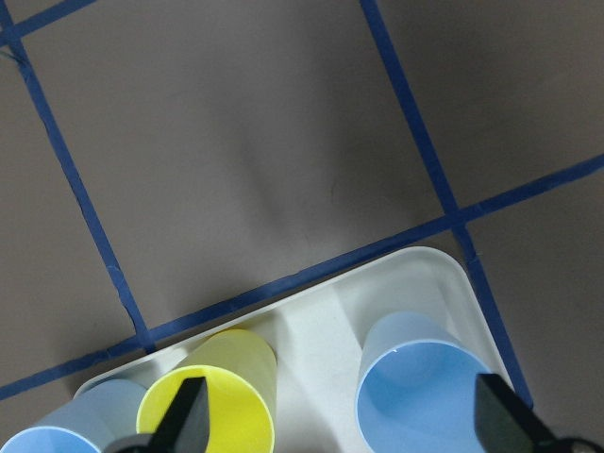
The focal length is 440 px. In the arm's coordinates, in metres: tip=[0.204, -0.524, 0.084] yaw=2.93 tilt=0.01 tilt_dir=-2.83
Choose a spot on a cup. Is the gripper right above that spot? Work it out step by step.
Cup: at (413, 401)
Going straight down, the gripper lands at: (325, 307)
Error right in the picture ≈ 0.047 m
Error up in the picture ≈ -0.049 m
Picture right, in the arm's axes = (cos(yaw), sin(yaw)) = (cos(2.93), sin(2.93)) = (-0.978, 0.210)
Picture up, in the arm's axes = (-sin(yaw), cos(yaw)) = (-0.210, -0.978)
Move = error right × picture right + error up × picture up = 0.047 × (-0.978, 0.210) + (-0.049) × (-0.210, -0.978) = (-0.036, 0.058) m
Target = tip + move = (0.204, -0.524) + (-0.036, 0.058) = (0.168, -0.466) m
Length of the move = √((-0.036)² + 0.058²) = 0.068 m
Lined up (within 0.02 m)? 0.068 ≥ 0.02, so no
